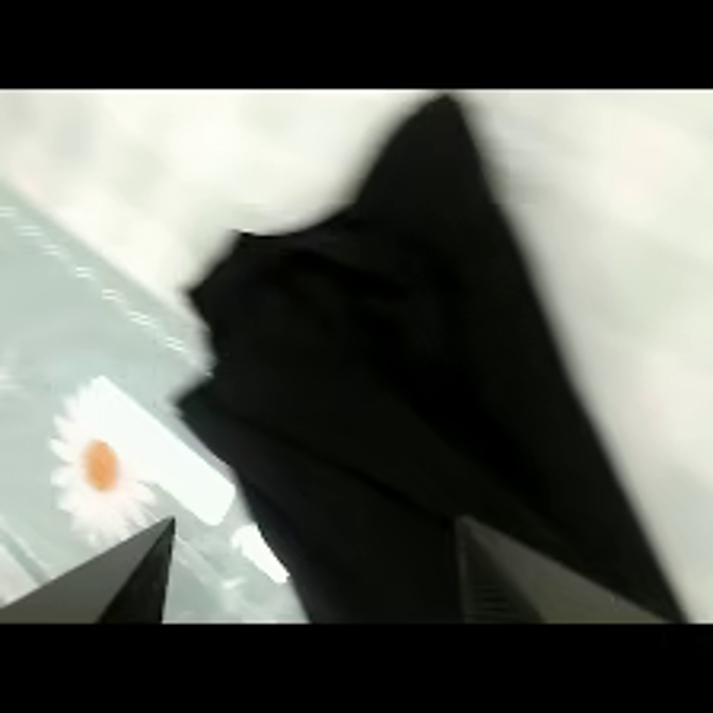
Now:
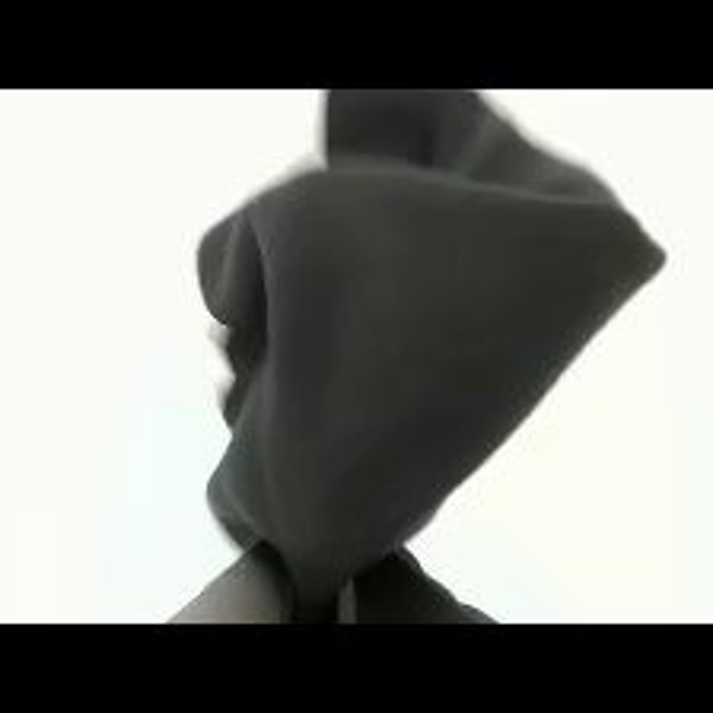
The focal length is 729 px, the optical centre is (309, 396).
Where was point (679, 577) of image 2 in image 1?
out of view
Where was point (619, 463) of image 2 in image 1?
[693, 521]
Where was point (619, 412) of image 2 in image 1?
[697, 466]
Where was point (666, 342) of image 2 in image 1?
out of view
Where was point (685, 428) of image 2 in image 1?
out of view
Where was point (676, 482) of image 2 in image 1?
out of view
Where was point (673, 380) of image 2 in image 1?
out of view
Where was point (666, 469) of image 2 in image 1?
out of view
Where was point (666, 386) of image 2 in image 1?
out of view
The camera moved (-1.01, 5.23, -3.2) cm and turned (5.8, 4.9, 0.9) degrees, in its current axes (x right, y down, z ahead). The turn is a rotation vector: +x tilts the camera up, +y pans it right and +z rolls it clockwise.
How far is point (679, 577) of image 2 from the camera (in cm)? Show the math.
Match in image 1: out of view, so can't triangulate
Estimated depth ≈ 35.3 cm
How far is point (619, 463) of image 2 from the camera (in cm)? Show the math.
Match in image 1: (693, 521)
Lens distortion: small
Corrected for the turn = (693, 521) rotated by (-5.8, -4.9, -0.9) degrees = (626, 586)
Parallax in y = 586 − 463 = 123 px
Pixels from centre = 586 − 396 = 190 px
Depth = (focal length × move down − pixels from centre × move ahead) ÷ parallax = (729 × 5.23 − 190 × (-3.2)) ÷ 123 = (3812.67 − (-608)) ÷ 123 = 4420.67 ÷ 123 = 35.9 cm
